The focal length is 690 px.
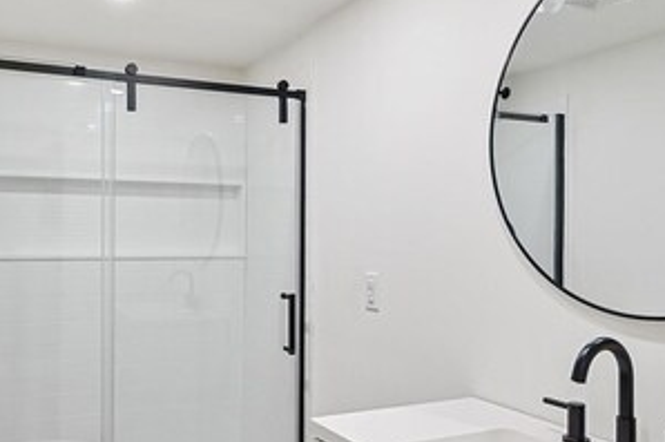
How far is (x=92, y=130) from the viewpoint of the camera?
282cm

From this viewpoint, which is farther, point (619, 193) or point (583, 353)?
point (619, 193)

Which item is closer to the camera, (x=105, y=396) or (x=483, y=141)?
(x=483, y=141)

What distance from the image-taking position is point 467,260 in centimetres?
201

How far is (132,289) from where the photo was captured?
114 inches

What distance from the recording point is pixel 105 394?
282 cm

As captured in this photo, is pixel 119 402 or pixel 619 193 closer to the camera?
pixel 619 193

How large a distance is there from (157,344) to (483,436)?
178cm

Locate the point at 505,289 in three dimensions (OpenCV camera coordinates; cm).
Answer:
(45, 19, 188)

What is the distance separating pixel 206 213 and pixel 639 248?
198cm

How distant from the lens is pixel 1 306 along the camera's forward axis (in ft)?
8.91

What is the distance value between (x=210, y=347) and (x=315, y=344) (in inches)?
21.8

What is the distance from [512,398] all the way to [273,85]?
202 centimetres

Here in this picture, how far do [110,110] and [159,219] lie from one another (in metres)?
0.50

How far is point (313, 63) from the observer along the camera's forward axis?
2.98 metres

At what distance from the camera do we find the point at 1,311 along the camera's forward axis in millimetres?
2715

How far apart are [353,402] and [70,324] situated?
4.10 ft

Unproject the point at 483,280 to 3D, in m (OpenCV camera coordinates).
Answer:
(0.41, 0.17, 1.95)

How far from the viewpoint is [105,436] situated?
9.06 feet

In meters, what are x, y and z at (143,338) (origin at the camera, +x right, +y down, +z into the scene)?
(-0.83, 0.52, 2.93)

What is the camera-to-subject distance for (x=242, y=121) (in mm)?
3094

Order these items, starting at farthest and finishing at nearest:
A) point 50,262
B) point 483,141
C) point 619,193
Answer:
point 50,262 → point 483,141 → point 619,193

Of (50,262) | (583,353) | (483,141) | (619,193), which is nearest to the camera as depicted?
(583,353)
